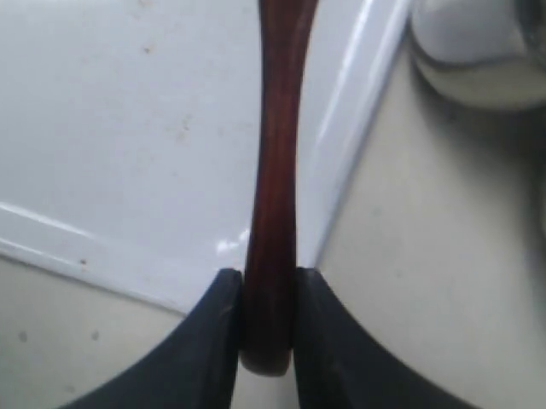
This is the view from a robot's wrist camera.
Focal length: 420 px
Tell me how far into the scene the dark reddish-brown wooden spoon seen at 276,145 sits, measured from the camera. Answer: 9.7 centimeters.
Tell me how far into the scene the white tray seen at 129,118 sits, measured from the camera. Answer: 18.7 centimeters.
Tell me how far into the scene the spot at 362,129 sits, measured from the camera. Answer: 20.0 centimeters.
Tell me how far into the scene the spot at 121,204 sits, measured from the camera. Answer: 19.0 centimeters.
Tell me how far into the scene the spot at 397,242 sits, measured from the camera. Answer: 21.1 centimeters.
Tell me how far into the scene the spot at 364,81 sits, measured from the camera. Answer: 19.7 centimeters.
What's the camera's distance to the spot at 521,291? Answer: 22.4 centimeters.
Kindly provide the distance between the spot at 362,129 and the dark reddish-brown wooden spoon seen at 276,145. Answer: 11.2 centimeters.
